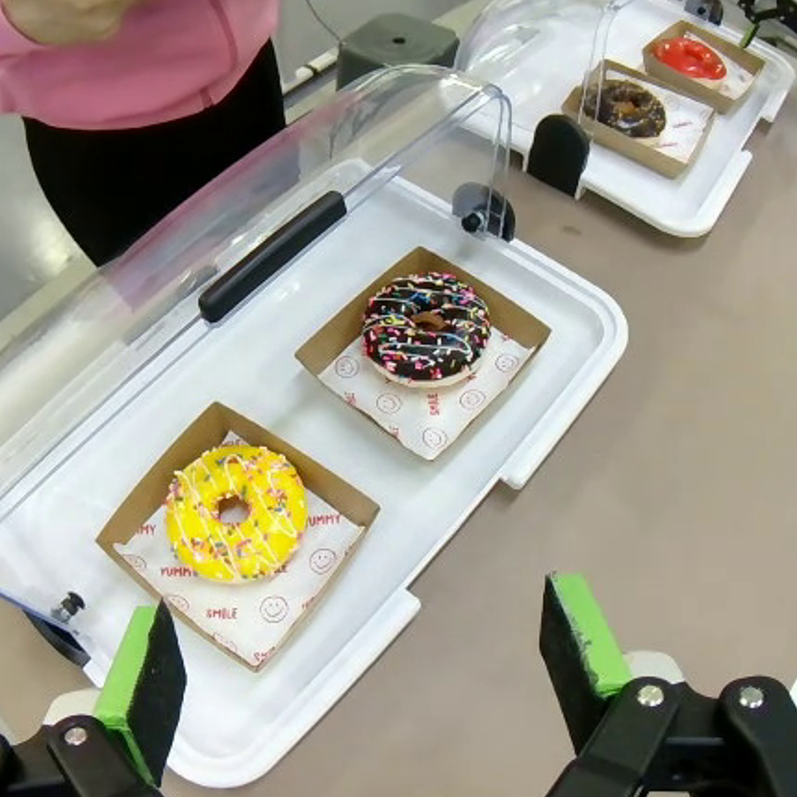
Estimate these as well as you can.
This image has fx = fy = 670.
If you crop this photo a little at a time from the top edge, which of the sprinkled donut seen at x=425, y=332 or the yellow donut seen at x=253, y=480 gets cut off first? the sprinkled donut
To stack the yellow donut seen at x=253, y=480 on top of the sprinkled donut seen at x=425, y=332, which way across the picture must the yellow donut seen at x=253, y=480 be moved, left or right? right
If the sprinkled donut seen at x=425, y=332 were nudged slightly to the left in the image, would the gap between it and the yellow donut seen at x=253, y=480 in the photo shrink? yes
